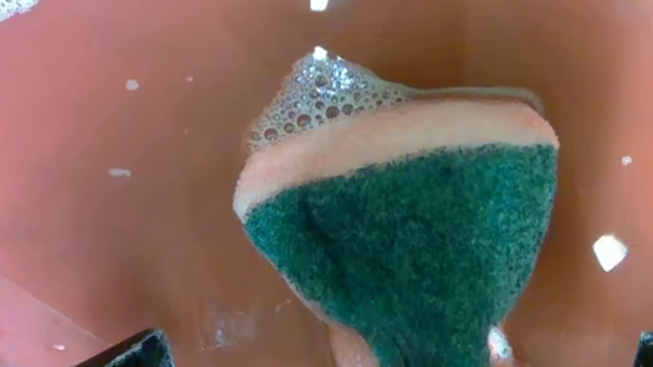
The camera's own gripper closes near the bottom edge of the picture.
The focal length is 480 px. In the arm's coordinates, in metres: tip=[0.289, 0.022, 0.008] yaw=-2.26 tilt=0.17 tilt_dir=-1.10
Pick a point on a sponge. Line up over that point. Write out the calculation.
Sponge: pixel (406, 250)
Going straight down, the gripper lands at: (398, 357)
Gap right in the picture: about 0.001 m
Gap up in the picture: about 0.028 m
Picture right, in the arm's axes = (cos(yaw), sin(yaw)) = (cos(-2.26), sin(-2.26)) = (-0.636, -0.772)
Picture up, in the arm's axes = (-sin(yaw), cos(yaw)) = (0.772, -0.636)
Move = gap right * picture right + gap up * picture up = 0.001 * (-0.636, -0.772) + 0.028 * (0.772, -0.636) = (0.021, -0.019) m
Goal = tip + move = (0.289, 0.022) + (0.021, -0.019) = (0.310, 0.003) m
Distance to move = sqrt(0.021^2 + (-0.019)^2) = 0.028 m
Already lined up (within 0.02 m)? 0.028 >= 0.02, so no
